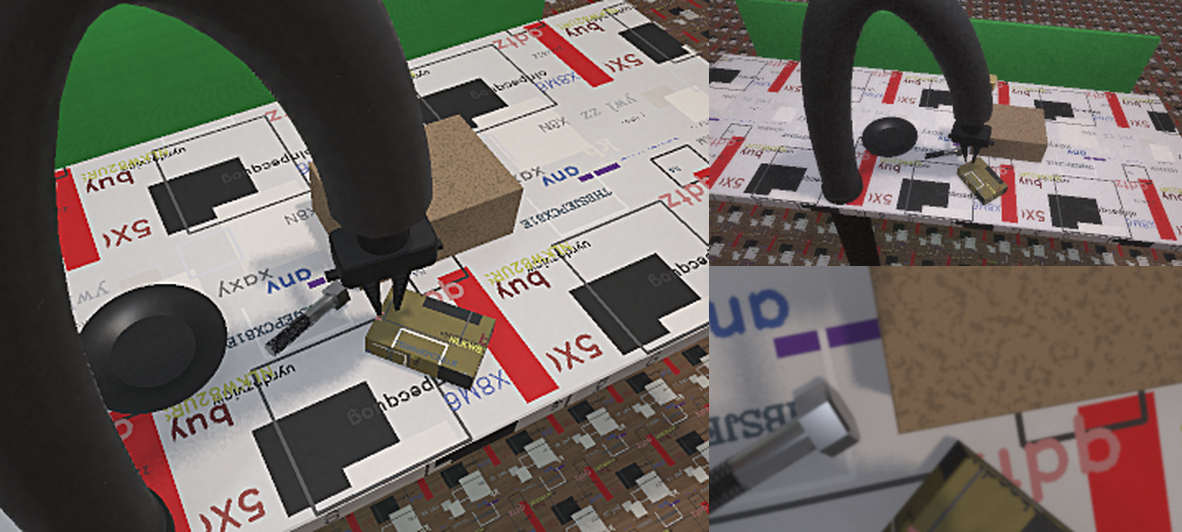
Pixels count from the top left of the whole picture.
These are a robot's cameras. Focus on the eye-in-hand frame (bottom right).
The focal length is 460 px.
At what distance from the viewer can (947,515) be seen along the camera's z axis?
180 millimetres

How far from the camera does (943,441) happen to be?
20.2 cm

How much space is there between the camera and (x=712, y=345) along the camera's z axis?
183 mm

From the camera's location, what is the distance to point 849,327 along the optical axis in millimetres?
190

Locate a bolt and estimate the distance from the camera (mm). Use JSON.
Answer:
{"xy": [750, 467], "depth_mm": 173}

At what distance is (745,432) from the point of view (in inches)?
7.51

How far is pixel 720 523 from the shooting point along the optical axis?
19.5cm

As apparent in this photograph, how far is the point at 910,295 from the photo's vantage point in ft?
0.400

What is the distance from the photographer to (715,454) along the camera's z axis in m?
0.191
